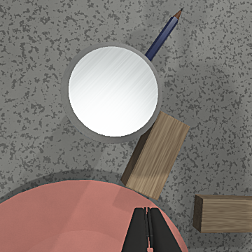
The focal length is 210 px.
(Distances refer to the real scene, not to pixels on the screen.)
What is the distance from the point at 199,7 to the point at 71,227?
298mm

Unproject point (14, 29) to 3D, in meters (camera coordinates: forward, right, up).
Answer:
(0.223, -0.115, 0.100)

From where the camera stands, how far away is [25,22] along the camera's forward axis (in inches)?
8.88

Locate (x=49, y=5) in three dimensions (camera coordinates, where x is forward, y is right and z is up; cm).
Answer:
(23.1, -8.2, 12.8)

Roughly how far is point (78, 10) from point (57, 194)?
0.197 metres

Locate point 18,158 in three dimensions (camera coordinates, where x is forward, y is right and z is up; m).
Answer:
(0.221, -0.111, -0.033)

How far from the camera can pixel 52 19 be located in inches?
9.10

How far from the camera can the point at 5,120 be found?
220 mm

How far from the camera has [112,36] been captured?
0.243m

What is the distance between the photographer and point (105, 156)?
0.239 metres

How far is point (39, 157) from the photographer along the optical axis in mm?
225

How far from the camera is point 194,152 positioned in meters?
0.260

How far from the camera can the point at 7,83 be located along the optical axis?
22.1 centimetres

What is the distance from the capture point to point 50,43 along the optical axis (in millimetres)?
230

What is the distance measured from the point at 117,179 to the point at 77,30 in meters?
0.171
